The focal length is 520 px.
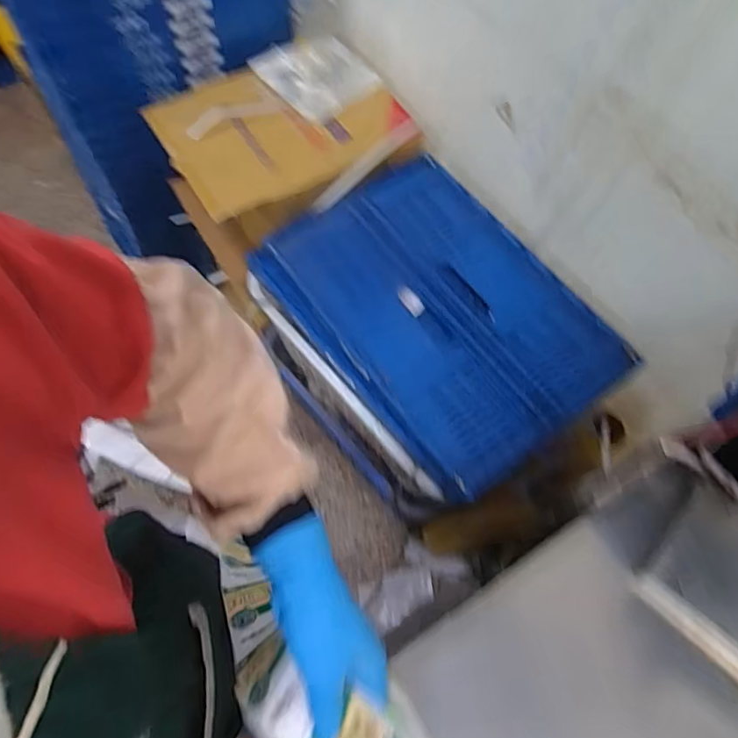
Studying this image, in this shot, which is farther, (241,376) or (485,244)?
(485,244)

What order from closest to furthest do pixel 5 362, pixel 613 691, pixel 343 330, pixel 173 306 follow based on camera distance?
pixel 5 362
pixel 173 306
pixel 613 691
pixel 343 330

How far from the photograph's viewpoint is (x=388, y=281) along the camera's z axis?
0.950 meters

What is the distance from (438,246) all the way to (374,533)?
2.488ft

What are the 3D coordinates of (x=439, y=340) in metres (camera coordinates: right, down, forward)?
(0.121, -0.049, 0.898)

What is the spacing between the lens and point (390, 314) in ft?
3.032

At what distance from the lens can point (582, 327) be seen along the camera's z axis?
35.91 inches

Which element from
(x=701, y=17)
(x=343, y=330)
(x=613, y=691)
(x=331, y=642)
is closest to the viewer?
(x=331, y=642)

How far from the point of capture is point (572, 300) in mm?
936

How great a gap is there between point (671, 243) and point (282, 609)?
0.739 metres

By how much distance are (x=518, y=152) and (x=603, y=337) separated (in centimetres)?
36.9

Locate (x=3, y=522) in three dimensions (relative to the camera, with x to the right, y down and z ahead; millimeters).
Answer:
(-164, 69, 231)

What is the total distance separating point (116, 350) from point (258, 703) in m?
0.283

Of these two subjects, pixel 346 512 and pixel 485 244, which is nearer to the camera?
pixel 485 244

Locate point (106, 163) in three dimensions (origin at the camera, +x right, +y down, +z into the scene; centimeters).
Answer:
(-58.5, -45.9, 115.0)

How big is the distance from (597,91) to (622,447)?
0.609 metres

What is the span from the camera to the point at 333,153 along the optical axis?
1.043 metres

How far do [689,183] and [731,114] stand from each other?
9.6 centimetres

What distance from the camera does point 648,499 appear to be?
1.987 ft

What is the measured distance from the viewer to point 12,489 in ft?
0.764

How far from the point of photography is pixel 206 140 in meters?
1.033

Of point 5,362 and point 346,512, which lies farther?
point 346,512

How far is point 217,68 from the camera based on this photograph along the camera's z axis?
1121mm
